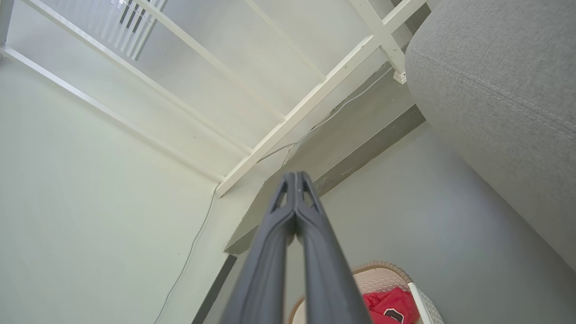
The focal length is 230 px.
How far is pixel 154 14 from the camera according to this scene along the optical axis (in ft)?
1.908

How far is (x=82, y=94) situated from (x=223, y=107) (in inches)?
19.18

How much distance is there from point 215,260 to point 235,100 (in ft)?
2.323

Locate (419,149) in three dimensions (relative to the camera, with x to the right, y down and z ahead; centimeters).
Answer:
(36.0, -3.4, 60.6)

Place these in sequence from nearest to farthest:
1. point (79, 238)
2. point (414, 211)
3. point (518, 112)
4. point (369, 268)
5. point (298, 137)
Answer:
point (518, 112) < point (369, 268) < point (414, 211) < point (79, 238) < point (298, 137)

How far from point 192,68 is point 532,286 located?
1.103 meters

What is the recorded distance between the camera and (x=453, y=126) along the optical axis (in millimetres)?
297

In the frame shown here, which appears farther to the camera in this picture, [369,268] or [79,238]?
[79,238]

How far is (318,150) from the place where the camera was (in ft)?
2.838

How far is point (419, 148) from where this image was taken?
60.8cm

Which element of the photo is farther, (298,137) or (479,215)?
(298,137)

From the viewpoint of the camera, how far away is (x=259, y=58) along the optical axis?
2.884 feet

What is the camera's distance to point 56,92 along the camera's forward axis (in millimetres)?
704

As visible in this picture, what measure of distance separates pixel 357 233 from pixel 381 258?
98mm

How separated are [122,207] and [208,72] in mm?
611

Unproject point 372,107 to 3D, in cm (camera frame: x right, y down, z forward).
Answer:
(28.7, -18.5, 75.4)

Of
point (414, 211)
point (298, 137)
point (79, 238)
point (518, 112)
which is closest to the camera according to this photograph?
point (518, 112)

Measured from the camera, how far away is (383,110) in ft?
2.299

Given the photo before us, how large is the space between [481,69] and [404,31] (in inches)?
28.37

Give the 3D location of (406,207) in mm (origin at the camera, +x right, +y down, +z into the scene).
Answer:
(292, 112, 547)

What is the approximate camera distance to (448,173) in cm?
51.4

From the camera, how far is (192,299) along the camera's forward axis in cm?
92.5

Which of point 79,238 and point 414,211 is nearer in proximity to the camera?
point 414,211
